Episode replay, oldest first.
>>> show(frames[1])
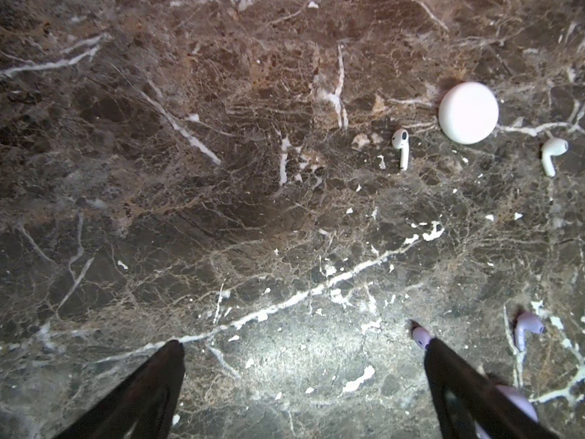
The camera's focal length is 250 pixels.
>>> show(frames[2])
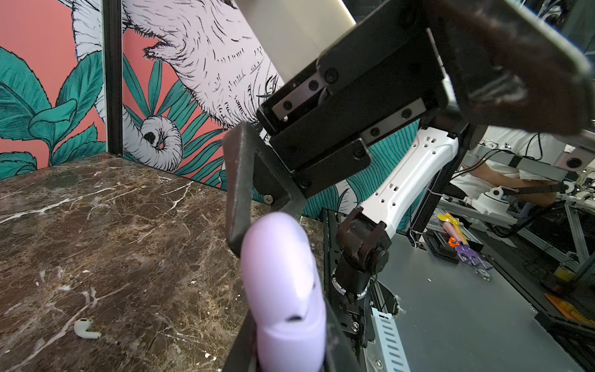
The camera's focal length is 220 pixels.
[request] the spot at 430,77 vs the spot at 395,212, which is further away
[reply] Of the two, the spot at 430,77 and the spot at 395,212, the farther is the spot at 395,212.
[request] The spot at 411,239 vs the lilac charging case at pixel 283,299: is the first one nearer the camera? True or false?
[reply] False.
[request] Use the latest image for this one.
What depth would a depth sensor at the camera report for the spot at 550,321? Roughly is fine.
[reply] The z-distance from the camera to the spot at 550,321 is 53 centimeters.
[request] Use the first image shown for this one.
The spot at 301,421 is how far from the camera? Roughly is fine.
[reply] The spot at 301,421 is at a depth of 21 centimeters.
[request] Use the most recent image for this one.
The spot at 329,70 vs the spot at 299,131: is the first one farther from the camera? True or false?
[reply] False.
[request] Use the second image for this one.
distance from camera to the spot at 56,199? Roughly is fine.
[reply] The spot at 56,199 is at a depth of 44 centimeters.
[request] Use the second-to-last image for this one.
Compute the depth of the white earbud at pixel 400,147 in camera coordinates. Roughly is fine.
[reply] In camera coordinates, the white earbud at pixel 400,147 has a depth of 21 centimeters.
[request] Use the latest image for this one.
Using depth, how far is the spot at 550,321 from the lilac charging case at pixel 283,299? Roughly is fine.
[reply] In the real scene, the spot at 550,321 and the lilac charging case at pixel 283,299 are separated by 78 centimeters, point to point.
